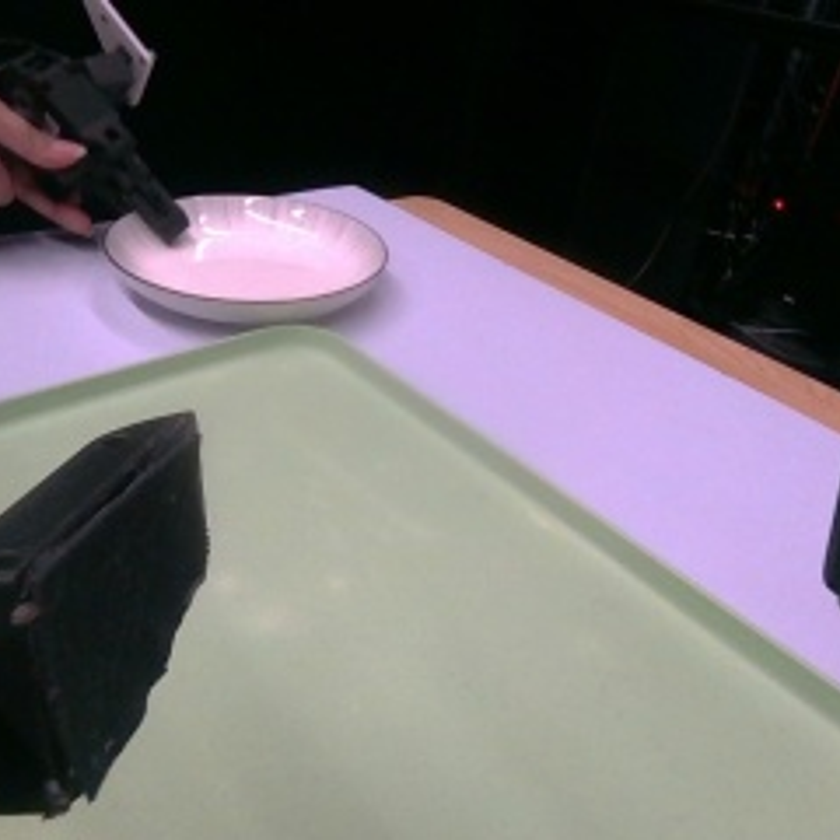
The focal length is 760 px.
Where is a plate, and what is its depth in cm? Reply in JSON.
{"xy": [274, 260], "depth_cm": 55.5}
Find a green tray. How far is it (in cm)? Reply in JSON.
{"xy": [453, 673], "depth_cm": 27.3}
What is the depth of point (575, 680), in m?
0.277
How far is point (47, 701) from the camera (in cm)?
6.2
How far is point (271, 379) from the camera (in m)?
0.419
